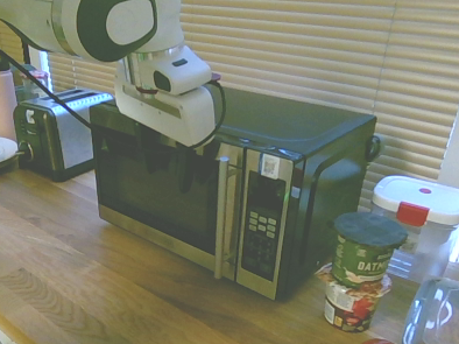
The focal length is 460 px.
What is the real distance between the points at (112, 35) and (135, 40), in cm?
3.2
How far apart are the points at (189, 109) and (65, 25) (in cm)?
17.4
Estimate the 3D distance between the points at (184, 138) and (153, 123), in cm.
7.4
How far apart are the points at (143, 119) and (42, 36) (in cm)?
19.2
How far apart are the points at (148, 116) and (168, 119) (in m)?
0.051
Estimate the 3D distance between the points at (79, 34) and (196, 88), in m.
0.159
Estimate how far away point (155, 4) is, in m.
0.531
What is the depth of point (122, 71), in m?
0.684
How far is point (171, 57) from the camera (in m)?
0.595
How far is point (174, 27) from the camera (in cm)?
58.3
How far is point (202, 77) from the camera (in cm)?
58.5
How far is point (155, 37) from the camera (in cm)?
57.4
